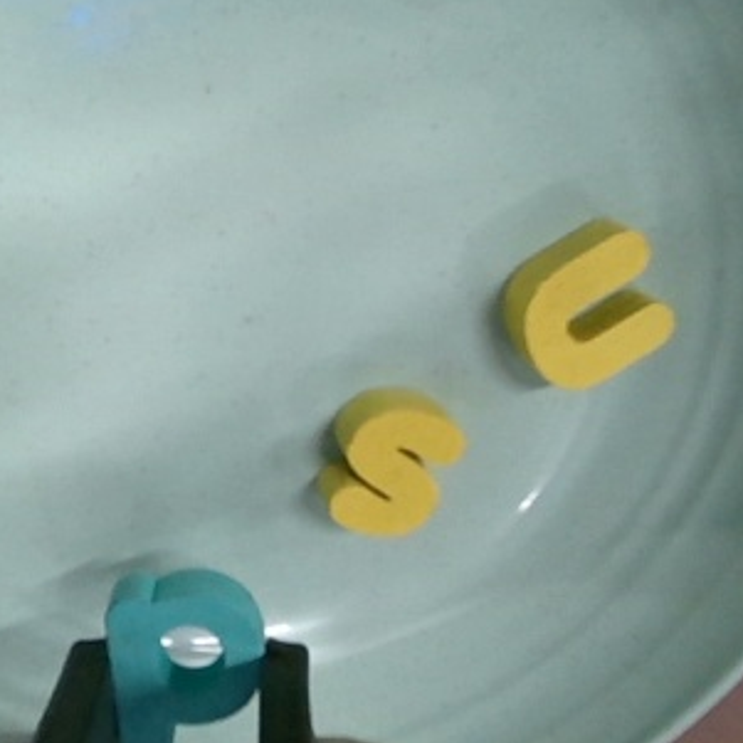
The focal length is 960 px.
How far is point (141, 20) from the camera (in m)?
0.131
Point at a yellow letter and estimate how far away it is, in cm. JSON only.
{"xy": [393, 430], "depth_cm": 16.0}
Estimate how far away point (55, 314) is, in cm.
14.7
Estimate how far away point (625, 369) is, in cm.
16.5
